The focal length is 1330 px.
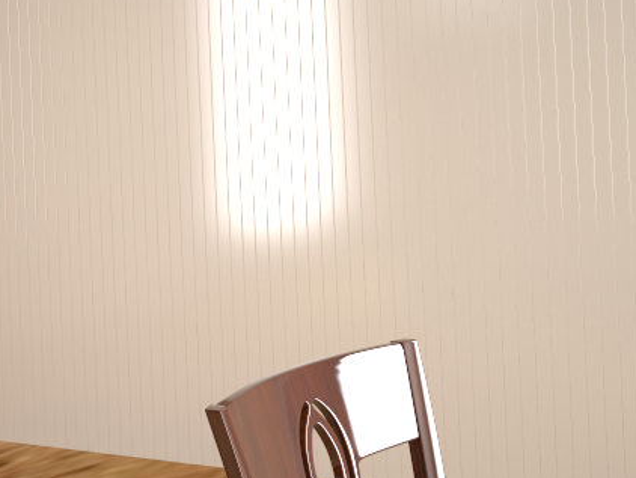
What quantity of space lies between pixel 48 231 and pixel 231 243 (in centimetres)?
81

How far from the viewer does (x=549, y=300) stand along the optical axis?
13.2 ft

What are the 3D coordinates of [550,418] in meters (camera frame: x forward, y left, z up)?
(4.05, -0.68, -0.52)

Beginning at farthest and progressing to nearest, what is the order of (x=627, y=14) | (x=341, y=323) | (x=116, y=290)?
(x=116, y=290), (x=341, y=323), (x=627, y=14)

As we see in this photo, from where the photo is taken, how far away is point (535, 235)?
401 cm

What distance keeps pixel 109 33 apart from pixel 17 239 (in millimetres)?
886

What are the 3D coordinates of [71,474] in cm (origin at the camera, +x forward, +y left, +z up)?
(462, 84, -80)

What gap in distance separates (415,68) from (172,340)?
132cm

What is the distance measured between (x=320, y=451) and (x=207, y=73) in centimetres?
132

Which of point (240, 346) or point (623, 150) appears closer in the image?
point (623, 150)

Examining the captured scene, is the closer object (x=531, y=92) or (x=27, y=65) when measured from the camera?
(x=531, y=92)

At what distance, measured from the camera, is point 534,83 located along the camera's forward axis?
3.96 metres

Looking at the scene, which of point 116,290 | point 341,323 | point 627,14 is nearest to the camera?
point 627,14

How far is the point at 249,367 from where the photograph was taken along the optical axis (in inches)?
179

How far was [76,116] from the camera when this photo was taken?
483cm

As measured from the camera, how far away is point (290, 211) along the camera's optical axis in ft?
14.5

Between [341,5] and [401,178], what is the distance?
23.3 inches

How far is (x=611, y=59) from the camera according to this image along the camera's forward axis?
151 inches

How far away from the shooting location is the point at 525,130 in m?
3.99

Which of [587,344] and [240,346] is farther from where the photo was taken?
[240,346]

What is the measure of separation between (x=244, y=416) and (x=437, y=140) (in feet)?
10.3

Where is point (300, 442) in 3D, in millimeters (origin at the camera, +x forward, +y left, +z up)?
(1142, 15, -169)

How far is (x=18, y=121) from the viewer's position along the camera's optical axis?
4.97m
